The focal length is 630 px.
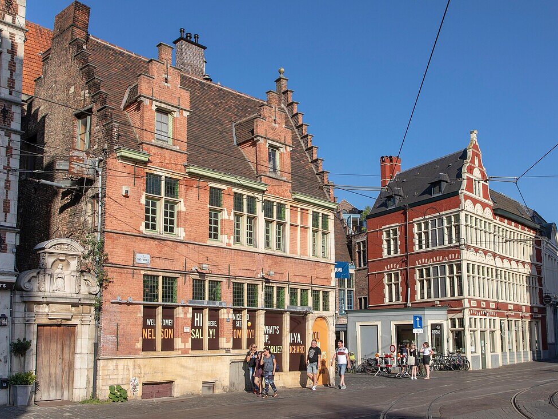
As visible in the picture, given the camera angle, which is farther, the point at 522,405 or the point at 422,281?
the point at 422,281

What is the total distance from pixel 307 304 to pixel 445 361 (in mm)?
15809

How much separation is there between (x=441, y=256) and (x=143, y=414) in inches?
1205

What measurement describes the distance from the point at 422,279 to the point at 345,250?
337 inches

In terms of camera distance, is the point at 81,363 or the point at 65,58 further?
the point at 65,58

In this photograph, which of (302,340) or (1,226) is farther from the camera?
(302,340)

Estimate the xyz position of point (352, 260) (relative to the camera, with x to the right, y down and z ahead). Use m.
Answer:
(6.16, 4.33, 52.80)

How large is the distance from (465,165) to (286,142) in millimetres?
19822

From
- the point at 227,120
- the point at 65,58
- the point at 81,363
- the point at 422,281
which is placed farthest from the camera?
the point at 422,281

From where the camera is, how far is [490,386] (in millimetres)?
25082

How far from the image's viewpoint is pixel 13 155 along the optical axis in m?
18.7

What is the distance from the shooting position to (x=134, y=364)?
20323 millimetres

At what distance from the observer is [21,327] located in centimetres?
1827

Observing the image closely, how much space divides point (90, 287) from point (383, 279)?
32.0 m

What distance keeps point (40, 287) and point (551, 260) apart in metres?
52.5

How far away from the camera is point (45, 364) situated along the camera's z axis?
18.8 meters

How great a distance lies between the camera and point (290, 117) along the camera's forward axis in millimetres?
33193

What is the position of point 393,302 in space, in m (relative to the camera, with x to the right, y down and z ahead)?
(8.66, 7.02, 47.29)

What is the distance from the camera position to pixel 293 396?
22239 millimetres

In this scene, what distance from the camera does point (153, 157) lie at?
22.0 metres

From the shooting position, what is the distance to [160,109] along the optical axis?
22.9 meters

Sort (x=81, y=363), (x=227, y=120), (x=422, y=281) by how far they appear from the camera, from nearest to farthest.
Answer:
(x=81, y=363), (x=227, y=120), (x=422, y=281)

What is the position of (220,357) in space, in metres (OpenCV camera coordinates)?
(-2.16, 5.49, 23.22)
